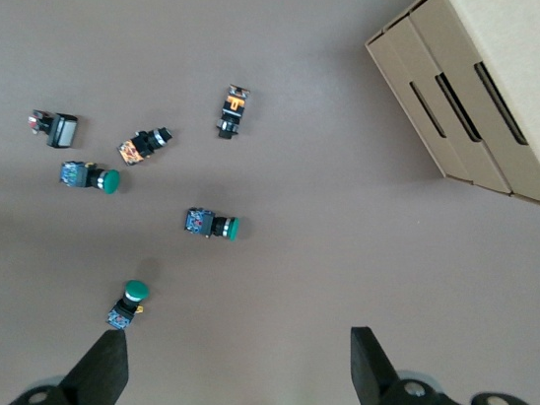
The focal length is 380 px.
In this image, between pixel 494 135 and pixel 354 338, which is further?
pixel 494 135

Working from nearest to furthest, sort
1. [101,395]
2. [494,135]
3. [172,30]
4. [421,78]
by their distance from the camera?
[101,395]
[494,135]
[421,78]
[172,30]

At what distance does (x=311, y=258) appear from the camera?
0.626m

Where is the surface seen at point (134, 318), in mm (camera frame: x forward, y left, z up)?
(641, 229, -196)

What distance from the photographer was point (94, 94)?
56.5cm

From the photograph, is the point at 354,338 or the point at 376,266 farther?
the point at 376,266

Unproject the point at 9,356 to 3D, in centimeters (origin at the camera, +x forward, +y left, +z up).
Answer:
(65.0, 45.0, -26.5)

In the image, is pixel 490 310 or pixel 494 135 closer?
pixel 494 135

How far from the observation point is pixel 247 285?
2.079 ft

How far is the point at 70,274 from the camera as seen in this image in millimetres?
622

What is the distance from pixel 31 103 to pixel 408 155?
1.915 ft

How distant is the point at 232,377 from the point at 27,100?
561 mm

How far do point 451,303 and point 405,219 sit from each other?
17.1cm

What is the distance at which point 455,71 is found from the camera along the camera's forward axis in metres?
0.379

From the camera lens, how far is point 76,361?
654 millimetres

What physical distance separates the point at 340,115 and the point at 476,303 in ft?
1.295

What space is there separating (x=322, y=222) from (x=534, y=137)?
1.070 feet

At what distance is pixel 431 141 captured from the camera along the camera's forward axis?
0.561 meters

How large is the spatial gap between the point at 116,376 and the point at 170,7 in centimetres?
53.9

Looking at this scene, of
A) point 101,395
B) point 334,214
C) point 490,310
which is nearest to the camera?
point 101,395

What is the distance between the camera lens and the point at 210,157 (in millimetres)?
588

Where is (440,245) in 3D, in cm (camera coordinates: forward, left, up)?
(62.6, -27.9, -7.1)

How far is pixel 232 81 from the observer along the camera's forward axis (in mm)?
566
